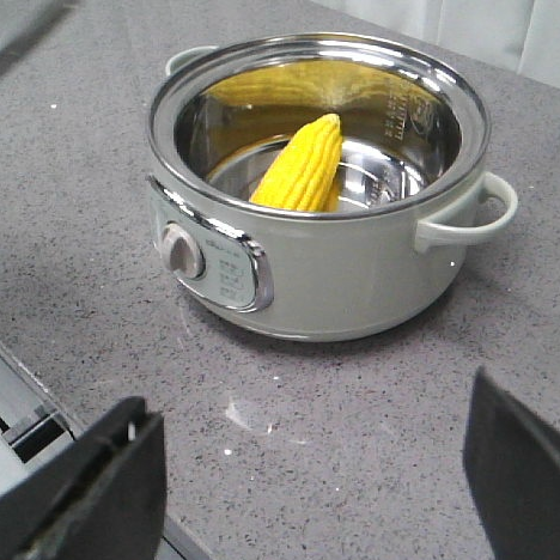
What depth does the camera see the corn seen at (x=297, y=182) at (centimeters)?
about 42.4 cm

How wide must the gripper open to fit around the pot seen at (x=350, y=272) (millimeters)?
about 217 mm

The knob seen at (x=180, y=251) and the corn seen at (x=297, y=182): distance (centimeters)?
about 10.1 cm

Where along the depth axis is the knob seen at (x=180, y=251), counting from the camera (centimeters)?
about 38.1 cm

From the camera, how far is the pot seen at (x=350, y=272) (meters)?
about 0.363 m

